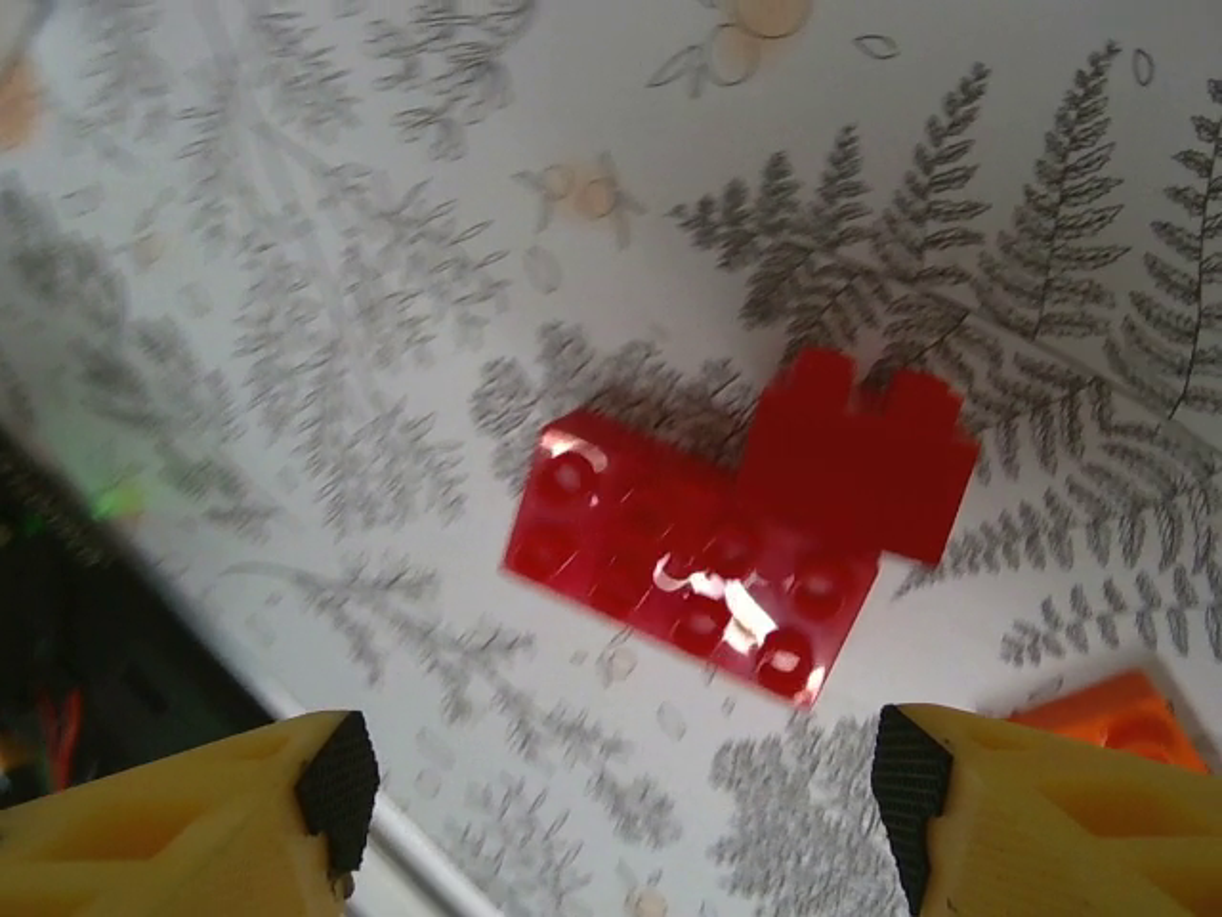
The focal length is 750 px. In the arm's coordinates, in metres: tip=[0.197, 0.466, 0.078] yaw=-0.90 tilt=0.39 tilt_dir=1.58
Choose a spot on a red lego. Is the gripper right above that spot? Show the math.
Red lego: pixel (638, 530)
Spot straight below the gripper: (695, 612)
Gap right in the picture ≈ -0.010 m
Gap up in the picture ≈ 0.015 m
Picture right, in the arm's axes = (cos(yaw), sin(yaw)) = (cos(-0.90), sin(-0.90)) = (0.622, -0.783)
Picture up, in the arm's axes = (-sin(yaw), cos(yaw)) = (0.783, 0.622)
Move = gap right × picture right + gap up × picture up = -0.010 × (0.622, -0.783) + 0.015 × (0.783, 0.622) = (0.006, 0.017) m
New position = tip + move = (0.197, 0.466) + (0.006, 0.017) = (0.203, 0.483) m
Length of the move = √(0.006² + 0.017²) = 0.018 m
Lined up (within 0.02 m)? 0.018 < 0.02, so yes
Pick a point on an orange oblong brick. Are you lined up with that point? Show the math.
Orange oblong brick: pixel (1121, 715)
Spot straight below the gripper: (695, 612)
Gap right in the picture ≈ 0.072 m
Gap up in the picture ≈ -0.016 m
Picture right, in the arm's axes = (cos(yaw), sin(yaw)) = (cos(-0.90), sin(-0.90)) = (0.622, -0.783)
Picture up, in the arm's axes = (-sin(yaw), cos(yaw)) = (0.783, 0.622)
Move = gap right × picture right + gap up × picture up = 0.072 × (0.622, -0.783) + (-0.016) × (0.783, 0.622) = (0.032, -0.066) m
New position = tip + move = (0.197, 0.466) + (0.032, -0.066) = (0.229, 0.400) m
Length of the move = √(0.032² + (-0.066)²) = 0.073 m
Lined up (within 0.02 m)? 0.073 ≥ 0.02, so no
